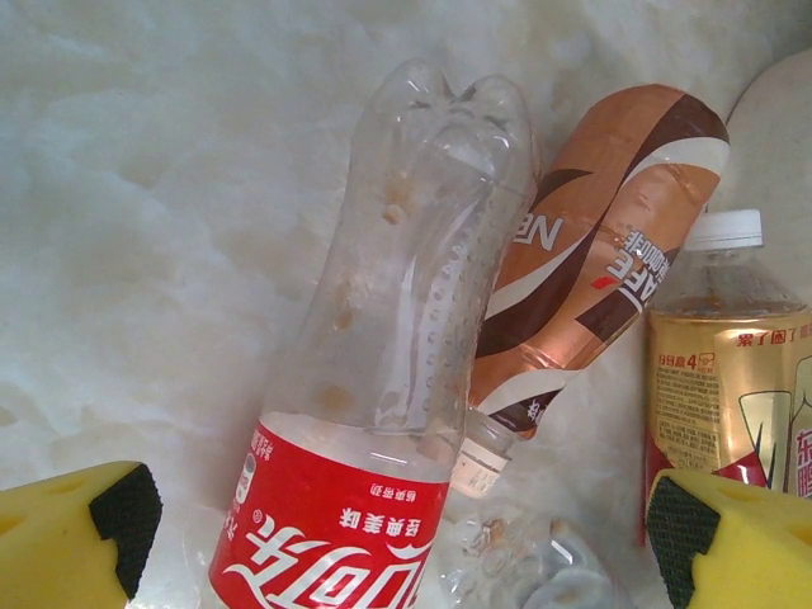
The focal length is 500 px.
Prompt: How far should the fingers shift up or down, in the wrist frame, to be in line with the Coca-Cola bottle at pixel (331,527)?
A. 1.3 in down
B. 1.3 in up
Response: A

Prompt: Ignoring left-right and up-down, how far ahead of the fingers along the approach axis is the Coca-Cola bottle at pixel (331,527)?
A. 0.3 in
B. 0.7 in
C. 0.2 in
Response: B

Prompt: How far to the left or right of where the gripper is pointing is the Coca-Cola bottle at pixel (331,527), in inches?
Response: 0.7 in to the left

